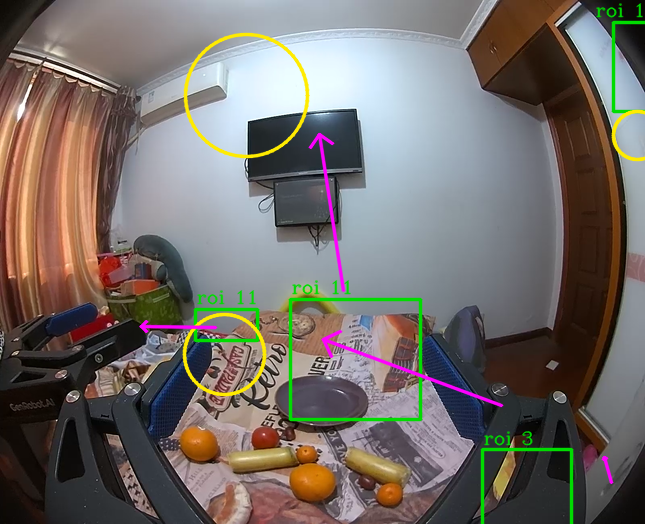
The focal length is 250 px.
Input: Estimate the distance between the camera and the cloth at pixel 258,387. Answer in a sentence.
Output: The cloth at pixel 258,387 appears at a camera distance of 54 centimetres.
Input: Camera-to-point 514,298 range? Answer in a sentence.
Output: In this image, the depth of point 514,298 is roughly 146 centimetres.
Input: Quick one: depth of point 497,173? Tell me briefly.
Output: The range from the camera to point 497,173 is 134 centimetres.
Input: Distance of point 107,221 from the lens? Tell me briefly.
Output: Point 107,221 has a depth from the camera of 155 centimetres.
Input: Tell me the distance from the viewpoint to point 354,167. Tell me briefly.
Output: The camera is separated from point 354,167 by 142 centimetres.
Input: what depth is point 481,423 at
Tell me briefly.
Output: Point 481,423 appears at a camera distance of 6 centimetres.
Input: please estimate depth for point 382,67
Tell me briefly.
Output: Measured from the camera, point 382,67 is 132 centimetres away.
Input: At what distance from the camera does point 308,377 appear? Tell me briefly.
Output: By my estimate, point 308,377 is 57 centimetres from the camera.
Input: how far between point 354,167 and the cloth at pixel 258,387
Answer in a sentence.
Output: A straight line from point 354,167 to the cloth at pixel 258,387 would be 131 centimetres long.
